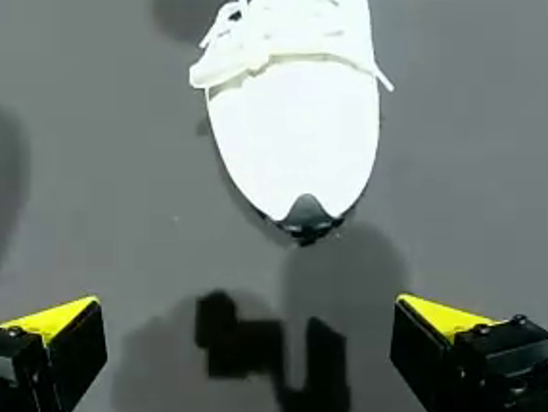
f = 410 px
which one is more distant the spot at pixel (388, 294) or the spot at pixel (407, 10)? Checking the spot at pixel (388, 294) against the spot at pixel (407, 10), the farther from the camera turns out to be the spot at pixel (407, 10).
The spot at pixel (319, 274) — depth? The photo places the spot at pixel (319, 274) at a depth of 24.1 centimeters.
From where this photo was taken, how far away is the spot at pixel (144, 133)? Along the camera's viewing axis, the spot at pixel (144, 133) is 26.2 centimeters out.
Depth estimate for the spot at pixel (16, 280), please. Measured from the camera, the spot at pixel (16, 280) is 23.7 centimeters away.
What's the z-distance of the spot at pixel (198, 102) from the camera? The estimated depth of the spot at pixel (198, 102) from the camera is 26.8 centimeters.
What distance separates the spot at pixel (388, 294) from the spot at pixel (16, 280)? Measured in 3D, the distance from the spot at pixel (388, 294) to the spot at pixel (16, 280) is 24.5 centimeters.
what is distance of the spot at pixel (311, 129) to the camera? In this image, the depth of the spot at pixel (311, 129) is roughly 20.0 centimeters.
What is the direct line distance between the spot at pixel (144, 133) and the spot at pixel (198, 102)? From the spot at pixel (144, 133) to the spot at pixel (198, 102) it is 4.2 centimeters.
